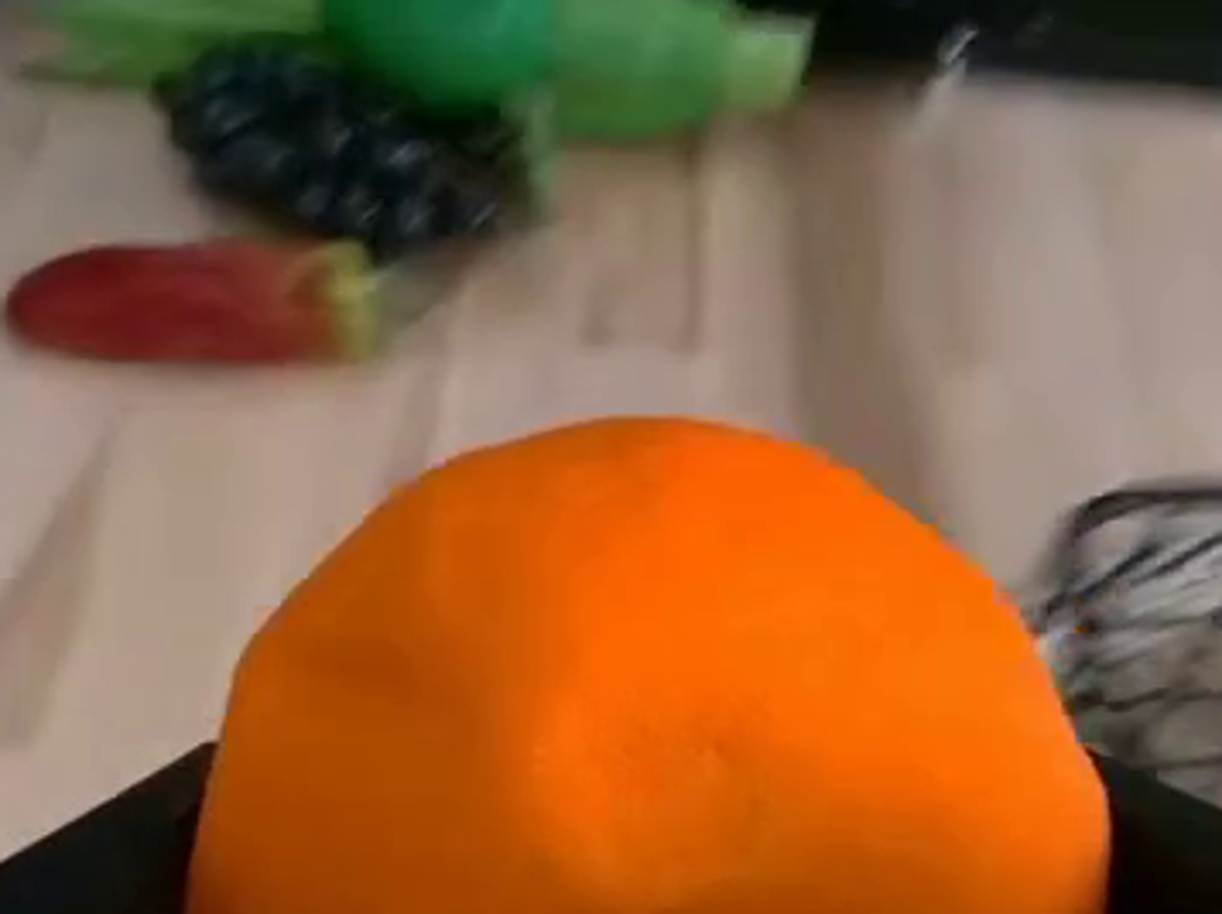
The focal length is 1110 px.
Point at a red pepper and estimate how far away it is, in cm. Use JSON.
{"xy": [237, 299], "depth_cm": 35.9}
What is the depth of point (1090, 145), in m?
0.45
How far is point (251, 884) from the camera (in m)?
0.08
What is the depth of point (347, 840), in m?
0.07
